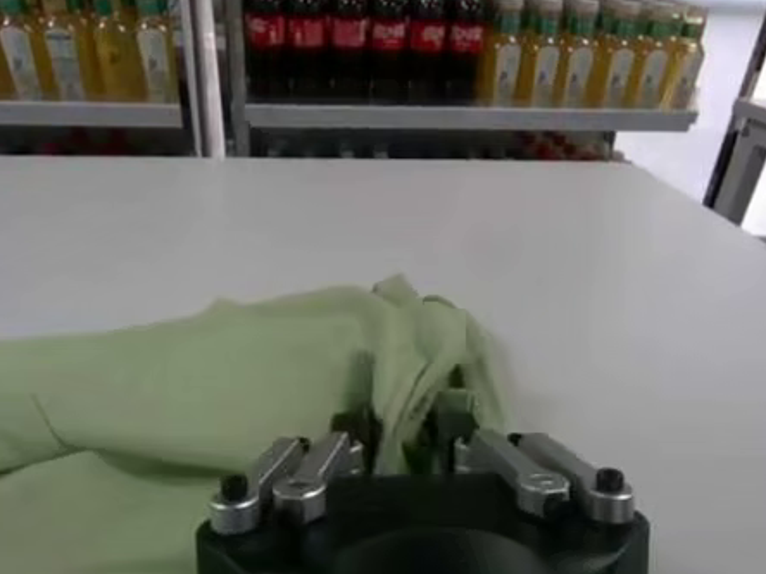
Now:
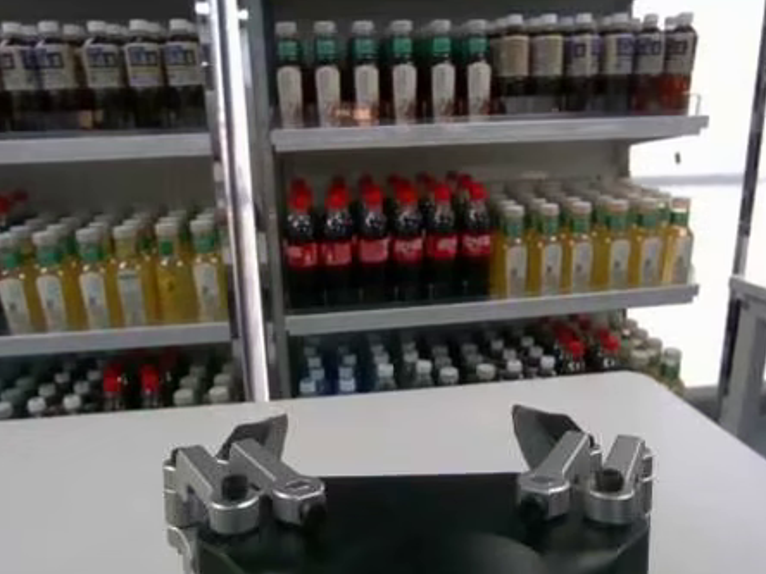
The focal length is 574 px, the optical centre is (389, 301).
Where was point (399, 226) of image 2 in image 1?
[380, 7]
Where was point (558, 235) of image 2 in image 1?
[556, 37]
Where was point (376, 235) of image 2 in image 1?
[353, 14]
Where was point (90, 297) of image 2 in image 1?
[15, 59]
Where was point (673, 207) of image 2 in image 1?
[688, 17]
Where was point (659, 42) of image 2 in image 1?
out of view
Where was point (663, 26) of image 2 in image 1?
out of view
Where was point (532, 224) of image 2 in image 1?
[529, 21]
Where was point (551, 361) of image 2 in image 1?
hidden
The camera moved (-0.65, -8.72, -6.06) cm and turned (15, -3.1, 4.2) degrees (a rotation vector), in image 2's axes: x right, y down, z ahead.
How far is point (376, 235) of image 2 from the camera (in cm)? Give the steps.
In image 1: (353, 14)
Lens distortion: small
Without the rotation = (353, 14) rotated by (-15, 3.1, -4.2) degrees = (372, 186)
Parallax in y = 186 - 235 = -49 px
Pixels from centre = 186 - 301 = -115 px
Depth = (focal length * move down - pixels from centre * move ahead) / parallax = (574 * (-8.72) - (-115) * (-6.06)) / (-49) = (-5005.28 - 696.9) / (-49) = -5702.18 / (-49) = 116.4 cm
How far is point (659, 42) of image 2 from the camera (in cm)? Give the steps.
In image 1: out of view, so can't triangulate
Estimated depth: about 114.0 cm
